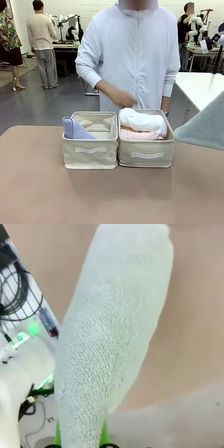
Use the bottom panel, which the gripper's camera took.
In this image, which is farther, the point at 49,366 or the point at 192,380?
the point at 49,366

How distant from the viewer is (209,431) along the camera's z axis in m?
1.599

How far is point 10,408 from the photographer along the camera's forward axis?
472 millimetres

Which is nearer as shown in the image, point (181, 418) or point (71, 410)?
point (71, 410)

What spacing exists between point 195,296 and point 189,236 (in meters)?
0.120

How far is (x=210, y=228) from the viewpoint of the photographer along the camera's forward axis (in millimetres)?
403

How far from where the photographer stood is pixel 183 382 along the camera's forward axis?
0.526 meters

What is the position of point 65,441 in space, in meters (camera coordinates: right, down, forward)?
(-0.021, 0.048, 0.100)

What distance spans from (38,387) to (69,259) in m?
0.384

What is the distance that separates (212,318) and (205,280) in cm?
8.0

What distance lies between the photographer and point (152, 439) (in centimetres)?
171.3

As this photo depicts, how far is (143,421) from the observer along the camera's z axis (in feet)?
5.464

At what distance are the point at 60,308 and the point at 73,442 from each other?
1.447 ft

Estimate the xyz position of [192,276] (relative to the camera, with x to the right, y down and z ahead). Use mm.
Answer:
(160, -117, 443)

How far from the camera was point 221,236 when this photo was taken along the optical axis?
404 mm

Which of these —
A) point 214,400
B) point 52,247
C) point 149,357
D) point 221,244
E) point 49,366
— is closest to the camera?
point 221,244

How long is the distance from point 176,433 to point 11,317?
4.864 ft

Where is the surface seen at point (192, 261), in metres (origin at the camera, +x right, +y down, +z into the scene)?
(0.158, -0.145, 0.433)

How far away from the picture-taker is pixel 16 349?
0.624m

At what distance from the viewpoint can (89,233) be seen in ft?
1.467

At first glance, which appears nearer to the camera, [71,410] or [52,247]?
[71,410]

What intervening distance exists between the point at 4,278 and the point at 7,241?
0.116m

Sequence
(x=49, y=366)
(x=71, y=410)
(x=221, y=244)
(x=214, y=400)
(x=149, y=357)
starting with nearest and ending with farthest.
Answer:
1. (x=71, y=410)
2. (x=221, y=244)
3. (x=149, y=357)
4. (x=49, y=366)
5. (x=214, y=400)
